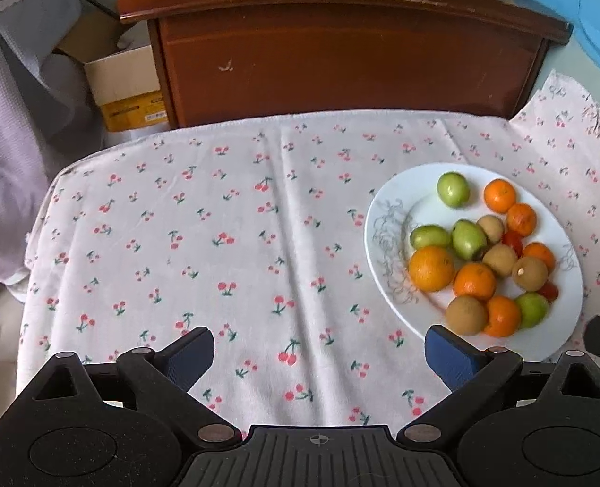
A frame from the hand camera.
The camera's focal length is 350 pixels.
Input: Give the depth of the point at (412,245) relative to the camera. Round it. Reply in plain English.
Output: Close to 26 centimetres.
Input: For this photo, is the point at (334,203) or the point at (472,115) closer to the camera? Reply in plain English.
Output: The closer one is the point at (334,203).
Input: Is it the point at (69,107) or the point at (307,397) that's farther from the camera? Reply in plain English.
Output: the point at (69,107)
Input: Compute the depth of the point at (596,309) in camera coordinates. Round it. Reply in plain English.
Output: About 24 centimetres from the camera.
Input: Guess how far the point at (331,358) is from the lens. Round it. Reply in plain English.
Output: I'd say 23 centimetres.
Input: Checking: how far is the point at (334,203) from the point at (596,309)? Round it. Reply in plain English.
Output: About 27 centimetres.
